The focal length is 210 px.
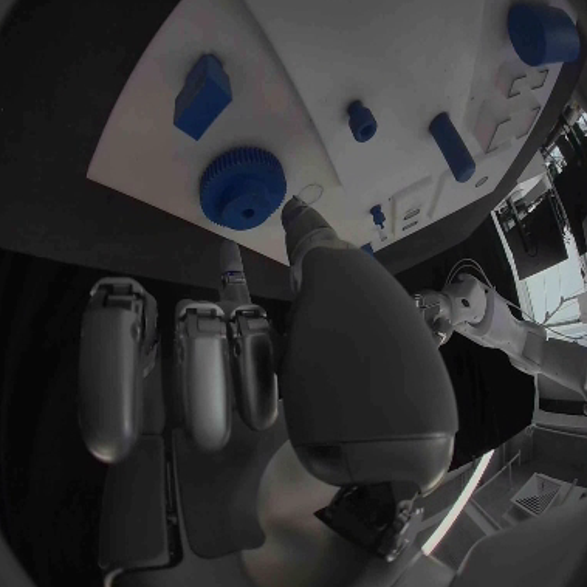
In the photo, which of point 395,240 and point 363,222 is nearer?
point 363,222

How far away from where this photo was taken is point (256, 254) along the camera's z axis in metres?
0.248

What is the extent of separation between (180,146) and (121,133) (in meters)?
0.034

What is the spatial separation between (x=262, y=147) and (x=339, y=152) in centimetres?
4.8

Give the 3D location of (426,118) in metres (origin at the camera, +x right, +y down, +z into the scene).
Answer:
(0.090, -0.090, 0.103)

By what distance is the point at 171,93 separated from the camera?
2.66 inches

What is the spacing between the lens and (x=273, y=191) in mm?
135

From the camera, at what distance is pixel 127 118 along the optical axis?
0.066 metres

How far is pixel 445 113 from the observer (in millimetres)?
100

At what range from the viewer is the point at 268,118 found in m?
0.099

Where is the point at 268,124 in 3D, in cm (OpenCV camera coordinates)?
(-1.3, -7.6, 10.2)

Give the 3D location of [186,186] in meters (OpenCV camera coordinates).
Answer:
(-0.070, -0.057, 0.119)

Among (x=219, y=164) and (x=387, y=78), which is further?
(x=219, y=164)

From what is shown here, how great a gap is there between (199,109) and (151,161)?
0.194 ft

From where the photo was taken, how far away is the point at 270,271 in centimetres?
30.9

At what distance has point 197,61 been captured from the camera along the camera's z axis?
0.199 feet

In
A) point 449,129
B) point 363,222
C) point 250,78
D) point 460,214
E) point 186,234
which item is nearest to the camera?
point 250,78

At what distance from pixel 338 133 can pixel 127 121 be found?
11.4 centimetres

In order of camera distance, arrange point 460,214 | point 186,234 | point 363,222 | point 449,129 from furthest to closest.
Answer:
point 460,214 > point 363,222 > point 186,234 > point 449,129

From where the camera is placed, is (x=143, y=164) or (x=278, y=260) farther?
(x=278, y=260)

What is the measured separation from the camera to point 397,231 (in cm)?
29.0

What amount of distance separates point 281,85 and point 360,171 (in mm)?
81

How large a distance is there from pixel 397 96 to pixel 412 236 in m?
0.332
